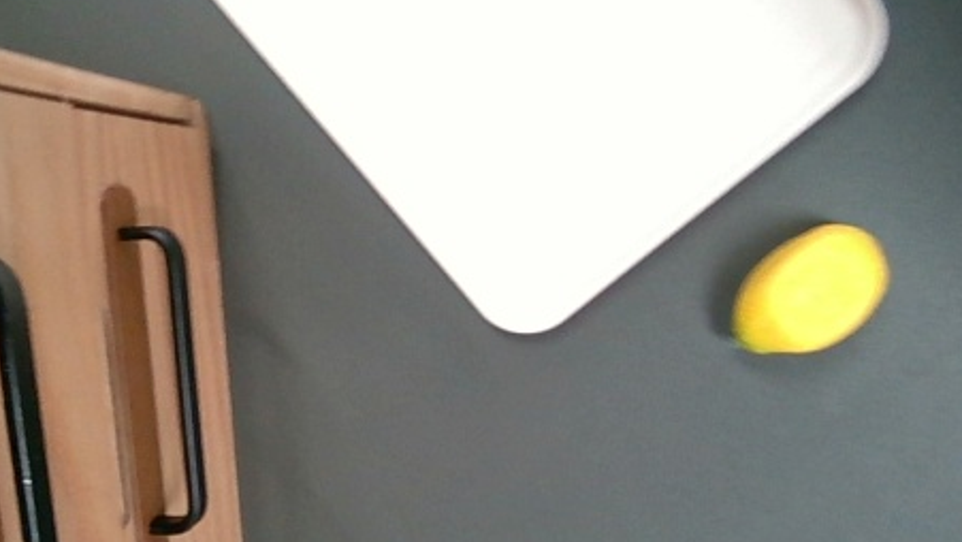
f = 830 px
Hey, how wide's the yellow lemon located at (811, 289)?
6.1 centimeters.

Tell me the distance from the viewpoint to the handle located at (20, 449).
30.1 centimeters.

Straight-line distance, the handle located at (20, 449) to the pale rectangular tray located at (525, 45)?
36.2 centimeters.

